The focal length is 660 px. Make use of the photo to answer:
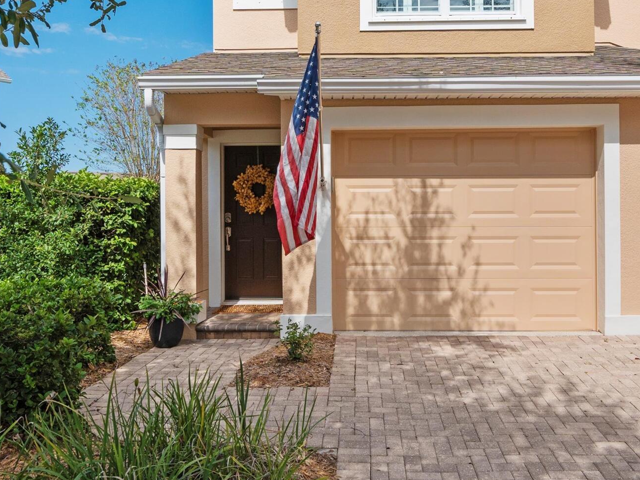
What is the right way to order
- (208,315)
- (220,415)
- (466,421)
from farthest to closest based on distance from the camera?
(208,315)
(466,421)
(220,415)

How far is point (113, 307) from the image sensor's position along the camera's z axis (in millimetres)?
9254

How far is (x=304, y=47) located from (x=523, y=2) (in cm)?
325

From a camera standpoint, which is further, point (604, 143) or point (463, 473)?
point (604, 143)

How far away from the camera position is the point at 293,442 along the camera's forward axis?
4441 mm

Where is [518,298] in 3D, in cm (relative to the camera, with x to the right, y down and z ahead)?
(268, 77, 882)

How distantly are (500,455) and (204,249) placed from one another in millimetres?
6015

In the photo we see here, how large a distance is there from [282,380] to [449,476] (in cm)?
261

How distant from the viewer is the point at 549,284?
8.80 meters

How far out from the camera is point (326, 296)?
874 centimetres

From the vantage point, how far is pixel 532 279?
28.9ft

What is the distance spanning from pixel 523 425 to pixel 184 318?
187 inches

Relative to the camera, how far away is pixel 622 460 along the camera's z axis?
15.6ft

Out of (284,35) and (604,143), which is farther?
(284,35)

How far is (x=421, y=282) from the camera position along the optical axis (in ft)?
29.1

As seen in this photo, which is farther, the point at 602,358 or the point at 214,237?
the point at 214,237

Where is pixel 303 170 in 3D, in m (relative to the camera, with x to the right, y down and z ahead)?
(-0.16, -0.73, 6.84)

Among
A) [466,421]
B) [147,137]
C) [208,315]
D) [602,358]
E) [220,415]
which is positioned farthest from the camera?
[147,137]

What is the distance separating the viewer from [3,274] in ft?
30.9

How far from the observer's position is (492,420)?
5659 millimetres

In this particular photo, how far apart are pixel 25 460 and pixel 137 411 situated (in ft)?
2.12

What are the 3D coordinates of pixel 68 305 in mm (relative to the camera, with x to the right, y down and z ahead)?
(-2839, 735, 7634)

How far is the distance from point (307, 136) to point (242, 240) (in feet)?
14.3
